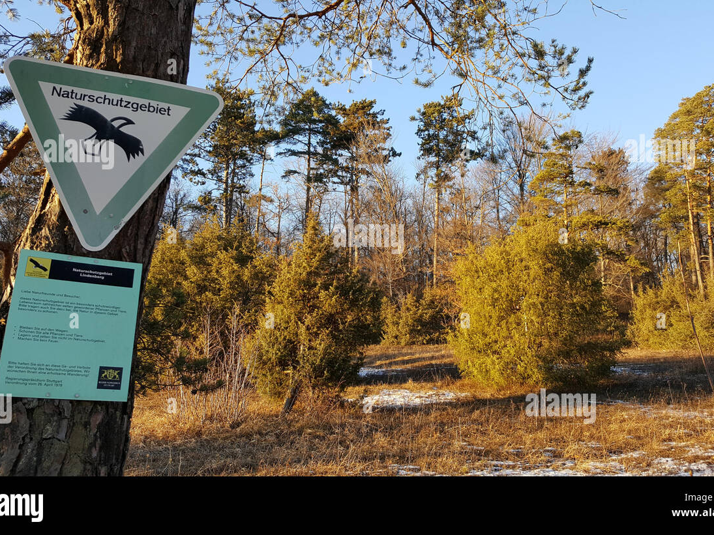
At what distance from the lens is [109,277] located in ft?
5.36

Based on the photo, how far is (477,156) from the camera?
501 cm

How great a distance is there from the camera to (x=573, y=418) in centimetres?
831

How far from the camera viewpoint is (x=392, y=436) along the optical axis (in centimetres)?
694

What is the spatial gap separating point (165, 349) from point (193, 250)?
8.64 meters

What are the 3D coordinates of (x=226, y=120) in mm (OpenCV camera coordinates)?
(-2739, -3088, 9419)

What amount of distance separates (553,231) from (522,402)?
14.6 feet

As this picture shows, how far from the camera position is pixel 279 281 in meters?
9.48

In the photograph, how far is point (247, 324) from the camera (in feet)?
40.8

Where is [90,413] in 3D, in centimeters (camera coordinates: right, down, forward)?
(-91, 50, 155)

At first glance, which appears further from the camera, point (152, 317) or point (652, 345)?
point (652, 345)

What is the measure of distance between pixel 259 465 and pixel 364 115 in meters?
24.5

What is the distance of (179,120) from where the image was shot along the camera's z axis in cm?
178

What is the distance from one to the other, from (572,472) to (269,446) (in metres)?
3.97

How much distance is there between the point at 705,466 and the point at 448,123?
192 inches

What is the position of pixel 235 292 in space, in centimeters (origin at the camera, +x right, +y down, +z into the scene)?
(-346, 71, 1281)

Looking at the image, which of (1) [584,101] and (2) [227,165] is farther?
(2) [227,165]

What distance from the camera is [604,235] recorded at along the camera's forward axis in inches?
911

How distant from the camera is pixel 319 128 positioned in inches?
1084

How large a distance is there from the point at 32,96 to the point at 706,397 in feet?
42.4
